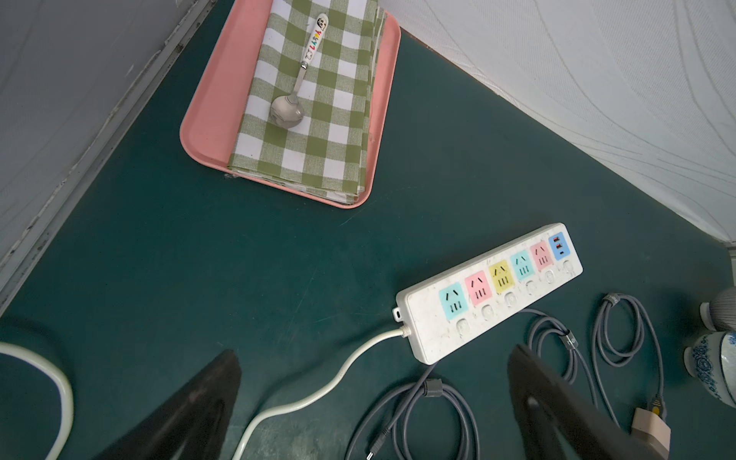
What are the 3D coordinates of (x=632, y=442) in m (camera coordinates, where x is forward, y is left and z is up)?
(0.060, -0.063, -0.048)

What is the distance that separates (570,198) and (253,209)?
0.527 metres

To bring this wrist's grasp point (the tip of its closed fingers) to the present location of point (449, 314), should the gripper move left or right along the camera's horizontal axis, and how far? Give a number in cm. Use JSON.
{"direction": "right", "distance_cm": 10.3}

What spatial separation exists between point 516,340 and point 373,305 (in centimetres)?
22.2

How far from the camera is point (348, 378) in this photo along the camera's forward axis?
0.285 meters

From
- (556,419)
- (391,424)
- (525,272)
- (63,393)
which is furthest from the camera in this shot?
(525,272)

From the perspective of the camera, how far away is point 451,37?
0.422 meters

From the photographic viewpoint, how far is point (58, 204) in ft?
0.914

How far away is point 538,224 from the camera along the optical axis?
0.427 meters

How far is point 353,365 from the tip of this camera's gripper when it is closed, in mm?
220

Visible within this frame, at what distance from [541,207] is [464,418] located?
329 mm

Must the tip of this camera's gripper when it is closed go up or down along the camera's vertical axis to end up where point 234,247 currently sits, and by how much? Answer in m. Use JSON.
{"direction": "up", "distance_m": 0.025}

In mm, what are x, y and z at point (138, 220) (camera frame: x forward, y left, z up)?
(256, 224, 1)

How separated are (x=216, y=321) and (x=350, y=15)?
415 mm

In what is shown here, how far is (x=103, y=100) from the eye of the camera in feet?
0.966

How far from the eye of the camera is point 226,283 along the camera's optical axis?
26.8cm

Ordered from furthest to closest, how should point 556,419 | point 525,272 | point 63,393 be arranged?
point 525,272, point 63,393, point 556,419

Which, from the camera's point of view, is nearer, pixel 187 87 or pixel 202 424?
pixel 202 424

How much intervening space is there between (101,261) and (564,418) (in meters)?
0.345

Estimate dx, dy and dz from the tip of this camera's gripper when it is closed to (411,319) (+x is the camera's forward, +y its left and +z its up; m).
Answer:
(0.196, -0.054, -0.052)

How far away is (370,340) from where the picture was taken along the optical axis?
29.0 centimetres

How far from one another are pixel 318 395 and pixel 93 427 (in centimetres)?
18.6

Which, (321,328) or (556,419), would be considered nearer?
(556,419)

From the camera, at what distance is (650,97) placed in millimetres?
402

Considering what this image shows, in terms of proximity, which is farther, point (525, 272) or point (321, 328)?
point (525, 272)

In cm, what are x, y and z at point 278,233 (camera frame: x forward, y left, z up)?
(29.5, 9.8, -1.2)

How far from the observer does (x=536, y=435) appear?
0.265 feet
